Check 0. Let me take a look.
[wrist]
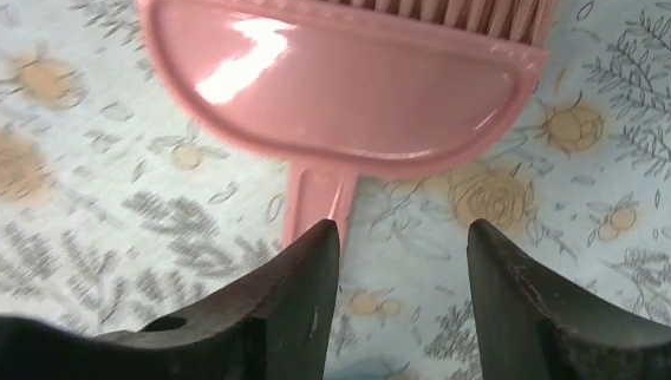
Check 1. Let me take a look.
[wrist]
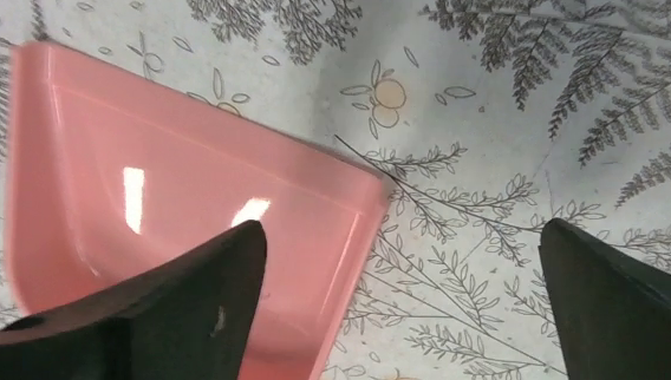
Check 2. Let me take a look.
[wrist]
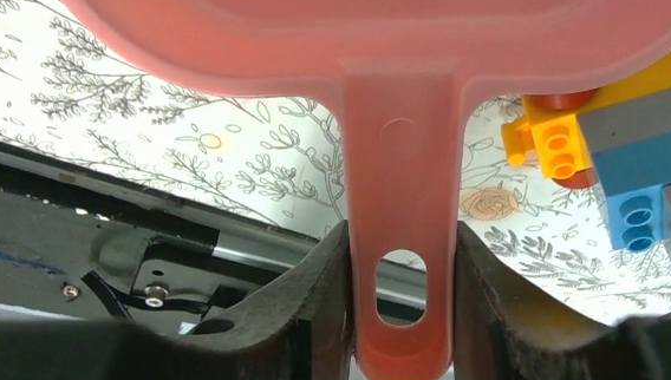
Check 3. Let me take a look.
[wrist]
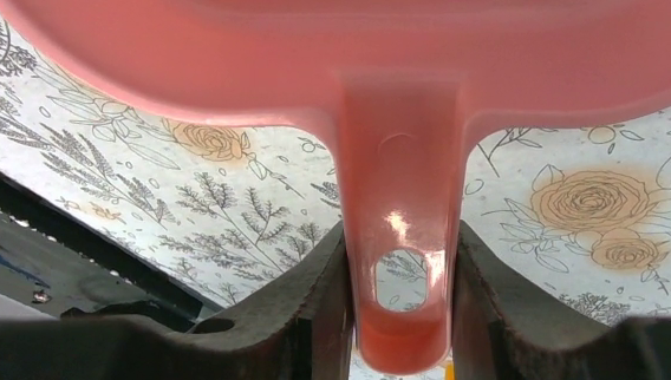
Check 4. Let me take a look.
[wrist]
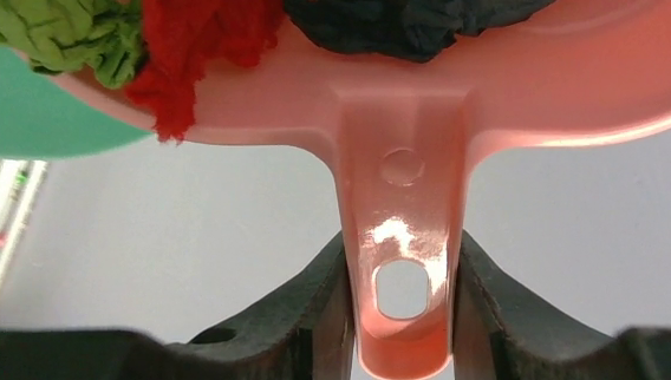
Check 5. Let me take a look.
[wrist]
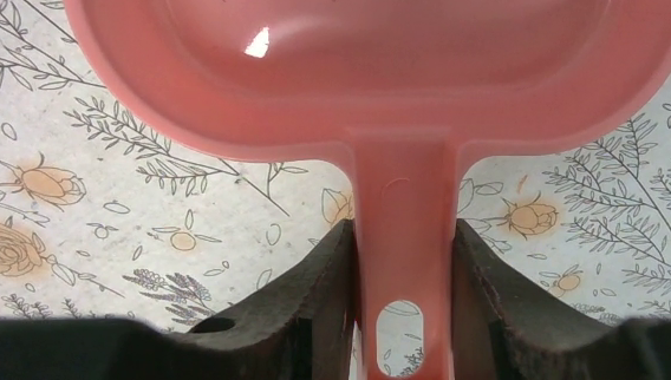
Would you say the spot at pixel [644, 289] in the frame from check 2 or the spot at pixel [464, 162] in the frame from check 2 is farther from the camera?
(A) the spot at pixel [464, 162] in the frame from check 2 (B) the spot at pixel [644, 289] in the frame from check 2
(B)

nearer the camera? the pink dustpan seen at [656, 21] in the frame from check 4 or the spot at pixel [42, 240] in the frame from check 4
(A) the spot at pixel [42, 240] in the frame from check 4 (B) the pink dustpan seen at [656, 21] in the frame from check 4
(B)

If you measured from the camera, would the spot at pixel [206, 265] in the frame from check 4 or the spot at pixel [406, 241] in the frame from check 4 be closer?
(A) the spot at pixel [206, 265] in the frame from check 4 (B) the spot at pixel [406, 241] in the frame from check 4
(B)

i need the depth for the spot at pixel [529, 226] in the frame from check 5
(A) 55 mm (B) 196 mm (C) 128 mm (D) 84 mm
(B)

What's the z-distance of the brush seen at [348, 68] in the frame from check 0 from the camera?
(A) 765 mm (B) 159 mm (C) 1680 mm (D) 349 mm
(B)

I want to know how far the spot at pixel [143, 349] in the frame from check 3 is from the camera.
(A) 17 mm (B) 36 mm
(B)

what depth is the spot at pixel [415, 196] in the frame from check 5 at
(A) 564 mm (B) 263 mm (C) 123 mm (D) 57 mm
(C)

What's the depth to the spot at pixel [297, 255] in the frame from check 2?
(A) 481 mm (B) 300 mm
(B)

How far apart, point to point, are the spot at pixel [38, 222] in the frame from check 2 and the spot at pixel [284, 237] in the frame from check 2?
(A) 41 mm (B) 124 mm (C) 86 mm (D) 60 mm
(B)

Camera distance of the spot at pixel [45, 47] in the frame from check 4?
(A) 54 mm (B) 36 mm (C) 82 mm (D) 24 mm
(C)

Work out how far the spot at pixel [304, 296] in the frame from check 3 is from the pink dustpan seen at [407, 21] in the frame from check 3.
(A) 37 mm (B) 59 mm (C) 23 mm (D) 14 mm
(B)

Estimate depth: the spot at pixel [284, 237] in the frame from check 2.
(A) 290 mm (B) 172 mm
(A)

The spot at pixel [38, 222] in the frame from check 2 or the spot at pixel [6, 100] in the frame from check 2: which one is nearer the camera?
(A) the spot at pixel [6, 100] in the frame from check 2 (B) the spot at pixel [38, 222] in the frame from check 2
(A)

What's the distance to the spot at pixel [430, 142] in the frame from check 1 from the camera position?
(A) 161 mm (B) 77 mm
(A)

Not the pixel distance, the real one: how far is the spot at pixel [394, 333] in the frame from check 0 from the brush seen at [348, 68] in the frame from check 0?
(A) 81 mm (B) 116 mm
(B)

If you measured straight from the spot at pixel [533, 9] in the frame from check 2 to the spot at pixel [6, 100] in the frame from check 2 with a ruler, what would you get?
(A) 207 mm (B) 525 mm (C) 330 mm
(A)

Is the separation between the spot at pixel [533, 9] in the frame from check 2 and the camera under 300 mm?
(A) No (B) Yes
(B)

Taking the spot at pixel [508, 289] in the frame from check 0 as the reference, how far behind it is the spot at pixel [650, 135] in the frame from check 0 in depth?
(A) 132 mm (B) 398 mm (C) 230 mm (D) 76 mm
(D)

